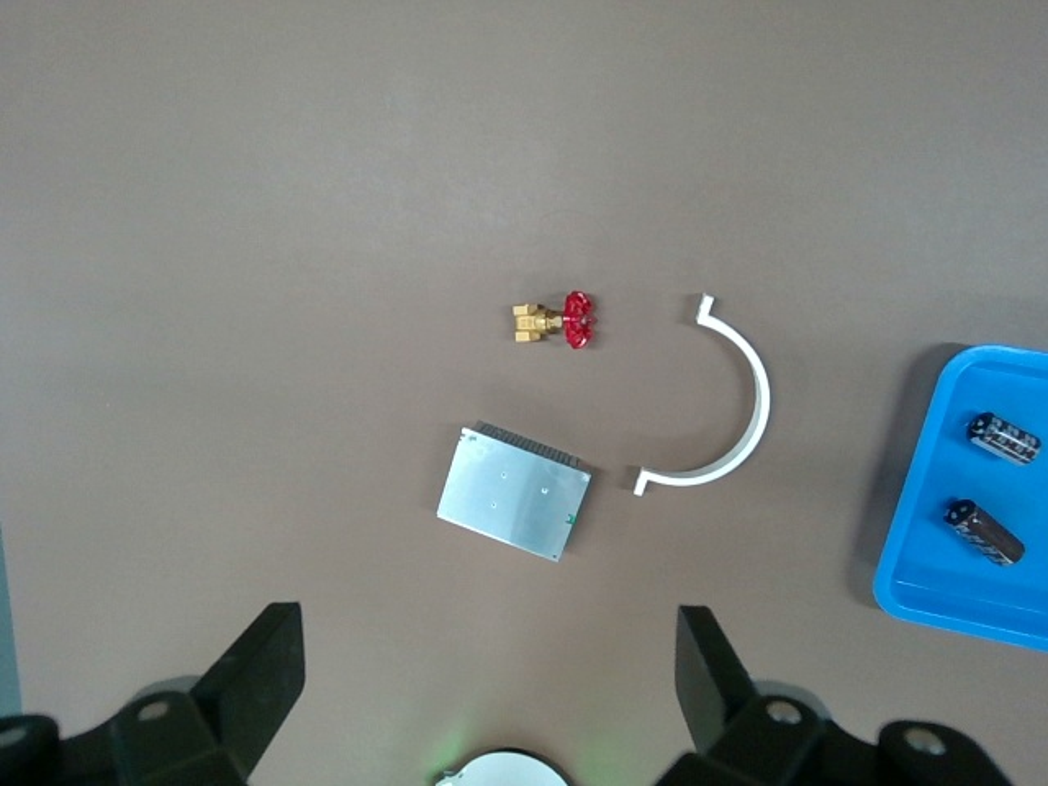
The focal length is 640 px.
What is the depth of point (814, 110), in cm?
53.4
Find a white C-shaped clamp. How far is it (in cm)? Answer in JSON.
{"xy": [729, 462], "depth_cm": 58.5}
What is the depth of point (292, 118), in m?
0.606
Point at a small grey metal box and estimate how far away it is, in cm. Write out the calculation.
Position in the image: (514, 490)
Opposite edges: (452, 466), (577, 513)
Size in pixels = √((577 - 452)² + (513 - 466)²) = 134 px
True size ≈ 12.9 cm
Distance = focal length · true size / size in pixels = 640 · 12.9 / 134 = 61.6 cm
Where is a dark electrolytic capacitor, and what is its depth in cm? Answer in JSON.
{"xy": [966, 516], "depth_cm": 56.0}
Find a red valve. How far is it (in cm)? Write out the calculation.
Position in the image: (580, 320)
Opposite edges: (580, 292), (580, 347)
Size in pixels = 347 - 292 = 55 px
True size ≈ 5.0 cm
Distance = focal length · true size / size in pixels = 640 · 5.0 / 55 = 58.2 cm
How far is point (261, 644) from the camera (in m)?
0.128
